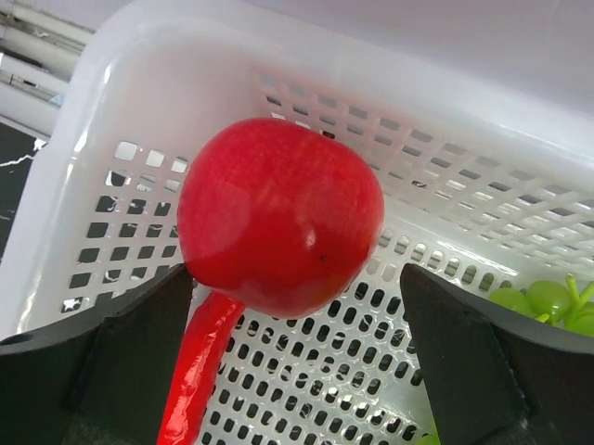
- Estimate depth: pixel (x=457, y=361). No need to be exact.
- 10 centimeters
- depth of pixel (x=32, y=402)
No need to be exact.
- 6 centimeters
- What's the camera depth reading for pixel (x=578, y=226)? No need to be exact.
- 12 centimeters
- How far does the camera sit from pixel (x=138, y=45)? No need to be exact.
- 11 centimeters
- Based on this photo, what's the distance between pixel (x=457, y=361) and pixel (x=528, y=247)? No need to be exact.
- 9 centimeters
- What depth does the camera see pixel (x=528, y=247) at? No need to be exact.
- 16 centimeters
